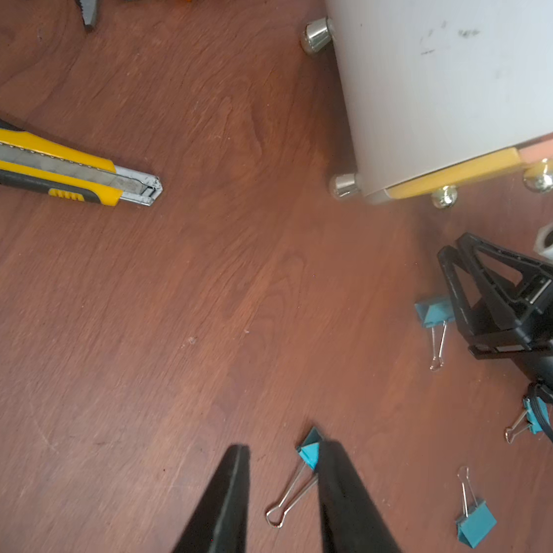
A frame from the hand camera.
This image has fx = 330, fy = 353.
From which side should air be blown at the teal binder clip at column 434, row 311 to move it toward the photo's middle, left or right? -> right
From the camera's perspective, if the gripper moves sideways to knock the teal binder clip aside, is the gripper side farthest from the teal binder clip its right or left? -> left
